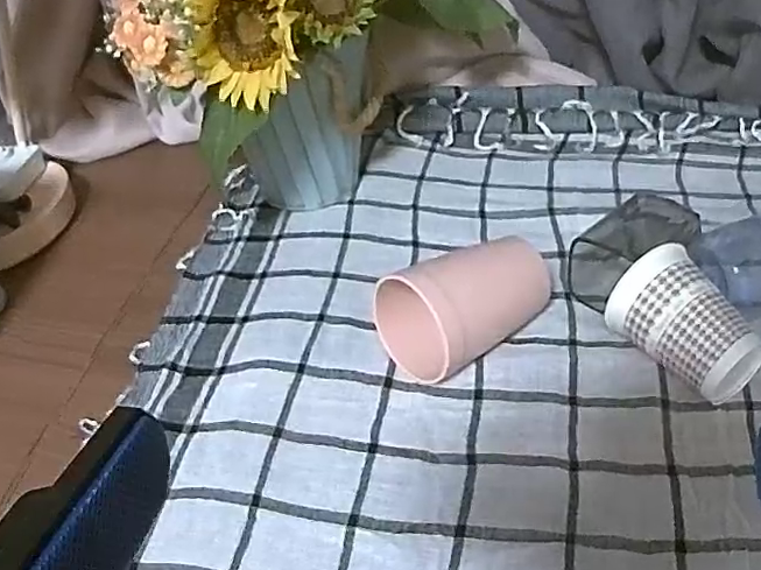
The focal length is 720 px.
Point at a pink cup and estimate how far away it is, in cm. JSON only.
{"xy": [462, 307], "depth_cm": 42.6}
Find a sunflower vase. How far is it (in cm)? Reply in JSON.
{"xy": [308, 141], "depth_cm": 58.7}
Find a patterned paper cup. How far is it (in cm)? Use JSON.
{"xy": [683, 318], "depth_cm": 41.7}
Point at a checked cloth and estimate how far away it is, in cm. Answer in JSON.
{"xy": [471, 526], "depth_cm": 36.1}
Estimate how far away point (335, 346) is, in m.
0.478
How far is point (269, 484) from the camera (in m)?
0.386
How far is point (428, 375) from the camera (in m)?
0.447
